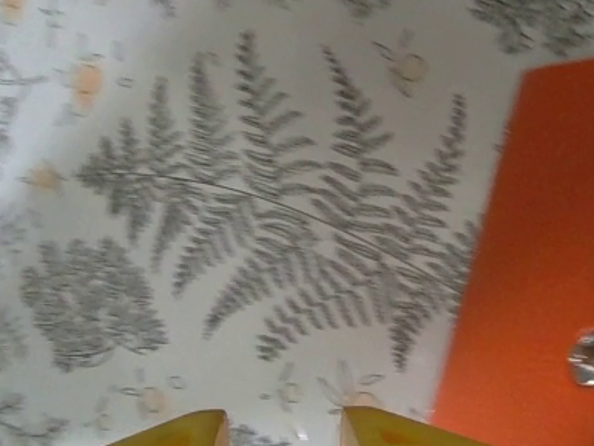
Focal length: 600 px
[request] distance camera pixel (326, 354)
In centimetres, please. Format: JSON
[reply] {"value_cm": 18.5}
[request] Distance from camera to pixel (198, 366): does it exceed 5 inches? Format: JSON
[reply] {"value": true}
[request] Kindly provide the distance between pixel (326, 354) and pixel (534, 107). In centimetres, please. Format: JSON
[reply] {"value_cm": 9.2}
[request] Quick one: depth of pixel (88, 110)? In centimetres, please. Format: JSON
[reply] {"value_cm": 22.7}
